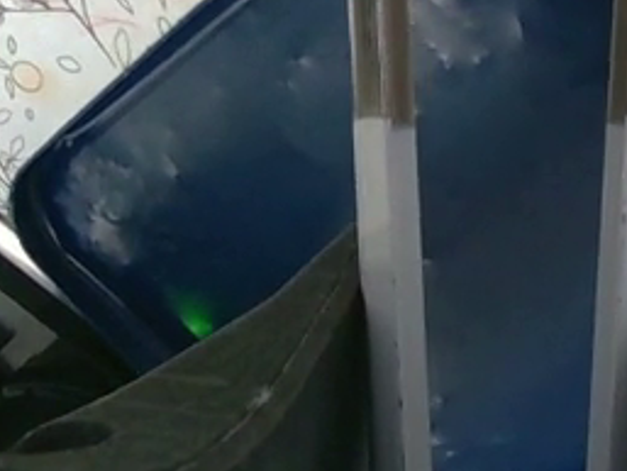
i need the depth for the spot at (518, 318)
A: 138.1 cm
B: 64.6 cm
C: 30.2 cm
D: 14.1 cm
C: 30.2 cm
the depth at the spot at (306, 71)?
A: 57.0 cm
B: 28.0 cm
B: 28.0 cm
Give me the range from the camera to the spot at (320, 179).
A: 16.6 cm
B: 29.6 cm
B: 29.6 cm
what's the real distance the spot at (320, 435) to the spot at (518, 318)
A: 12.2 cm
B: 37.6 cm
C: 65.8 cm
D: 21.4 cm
D: 21.4 cm
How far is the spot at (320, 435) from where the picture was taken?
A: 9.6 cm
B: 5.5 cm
A: 9.6 cm
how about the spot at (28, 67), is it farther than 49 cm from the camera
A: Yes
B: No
B: No
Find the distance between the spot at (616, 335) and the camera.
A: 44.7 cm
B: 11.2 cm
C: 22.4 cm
B: 11.2 cm
